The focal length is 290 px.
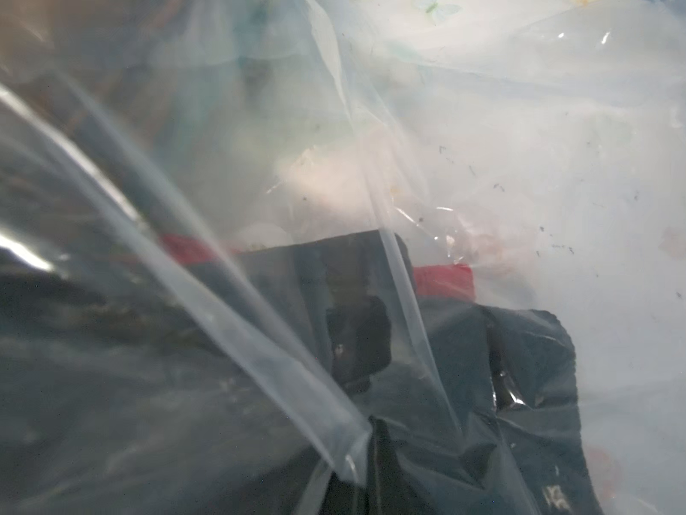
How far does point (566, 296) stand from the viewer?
208mm

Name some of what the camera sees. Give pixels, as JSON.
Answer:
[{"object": "zip strip", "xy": [256, 339]}]

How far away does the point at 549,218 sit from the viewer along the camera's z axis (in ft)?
0.737

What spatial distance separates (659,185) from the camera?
22.7 centimetres

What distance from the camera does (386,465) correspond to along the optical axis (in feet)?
0.229

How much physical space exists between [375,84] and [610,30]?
9.36 inches

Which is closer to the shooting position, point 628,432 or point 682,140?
point 628,432

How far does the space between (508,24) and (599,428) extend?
0.336 m

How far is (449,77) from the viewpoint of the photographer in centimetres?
26.6

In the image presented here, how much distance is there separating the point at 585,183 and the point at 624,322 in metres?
0.108

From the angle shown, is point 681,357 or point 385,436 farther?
point 681,357

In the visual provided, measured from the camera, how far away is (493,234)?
0.733 ft

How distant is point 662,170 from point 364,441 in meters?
0.325

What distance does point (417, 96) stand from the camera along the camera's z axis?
0.858 feet

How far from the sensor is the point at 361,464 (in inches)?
2.89

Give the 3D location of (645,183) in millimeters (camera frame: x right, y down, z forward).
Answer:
(253, -58, 228)

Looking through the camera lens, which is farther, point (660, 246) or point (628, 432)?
point (660, 246)

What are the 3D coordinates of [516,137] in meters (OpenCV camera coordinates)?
(0.151, -0.096, 0.245)
